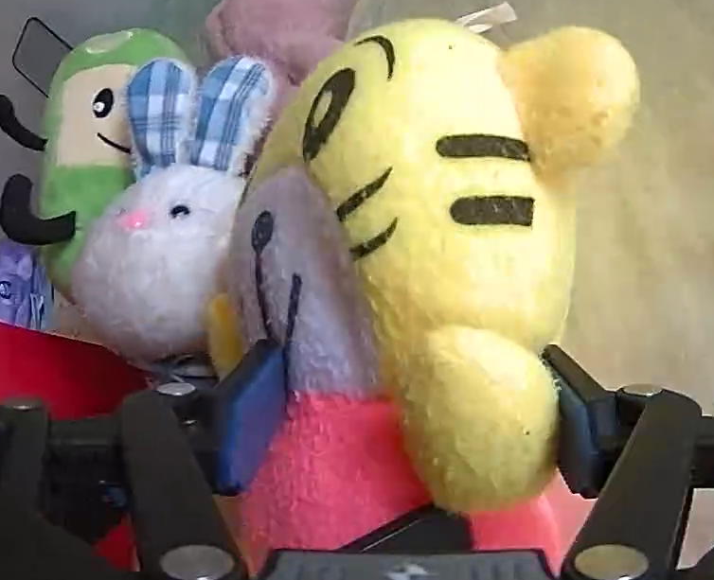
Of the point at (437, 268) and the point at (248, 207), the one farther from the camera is the point at (248, 207).
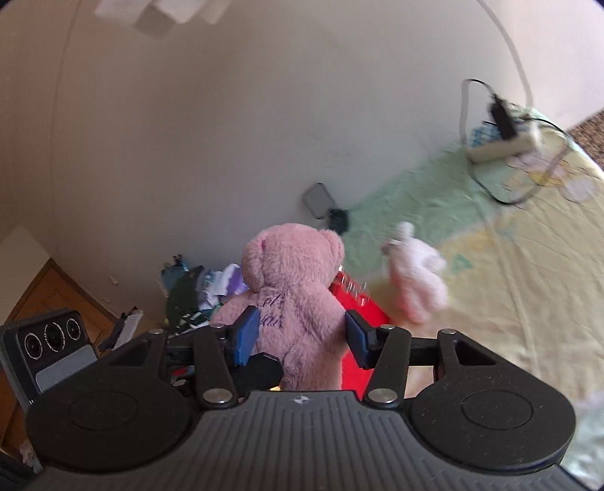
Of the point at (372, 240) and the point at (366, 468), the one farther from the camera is the point at (372, 240).
